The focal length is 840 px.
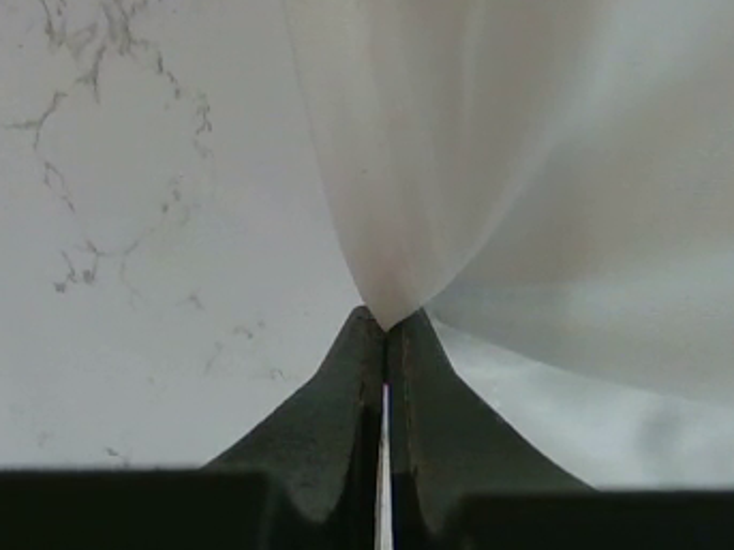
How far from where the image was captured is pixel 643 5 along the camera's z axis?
12.1 centimetres

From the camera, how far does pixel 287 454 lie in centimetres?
8.3

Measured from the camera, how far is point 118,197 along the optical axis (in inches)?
7.15

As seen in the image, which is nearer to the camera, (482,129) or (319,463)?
(319,463)

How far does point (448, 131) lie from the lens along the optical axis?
14.5 cm

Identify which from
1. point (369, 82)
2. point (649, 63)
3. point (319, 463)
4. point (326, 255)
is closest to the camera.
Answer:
point (319, 463)

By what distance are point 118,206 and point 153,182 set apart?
0.012m

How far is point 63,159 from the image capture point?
18.2 cm

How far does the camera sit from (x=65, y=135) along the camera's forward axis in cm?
17.8

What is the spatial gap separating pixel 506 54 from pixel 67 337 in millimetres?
133

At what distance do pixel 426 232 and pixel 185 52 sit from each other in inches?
2.24

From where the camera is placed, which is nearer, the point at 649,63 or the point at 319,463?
the point at 319,463

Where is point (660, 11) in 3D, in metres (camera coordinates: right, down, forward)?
(0.044, -0.039, 0.120)

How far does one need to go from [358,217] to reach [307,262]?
0.71 inches

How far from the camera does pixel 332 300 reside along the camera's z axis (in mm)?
176

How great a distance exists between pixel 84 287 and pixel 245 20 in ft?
0.270

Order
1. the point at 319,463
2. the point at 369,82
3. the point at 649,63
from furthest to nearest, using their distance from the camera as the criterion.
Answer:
the point at 369,82 → the point at 649,63 → the point at 319,463

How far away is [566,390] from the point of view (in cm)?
16.4

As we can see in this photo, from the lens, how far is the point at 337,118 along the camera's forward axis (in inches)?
5.99

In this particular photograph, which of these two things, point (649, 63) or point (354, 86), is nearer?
point (649, 63)

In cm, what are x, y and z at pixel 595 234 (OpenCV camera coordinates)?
(3.9, -0.7, 14.1)

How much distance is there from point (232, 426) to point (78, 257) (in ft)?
0.177

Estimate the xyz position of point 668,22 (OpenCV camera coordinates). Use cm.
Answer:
(4.5, -3.8, 12.1)
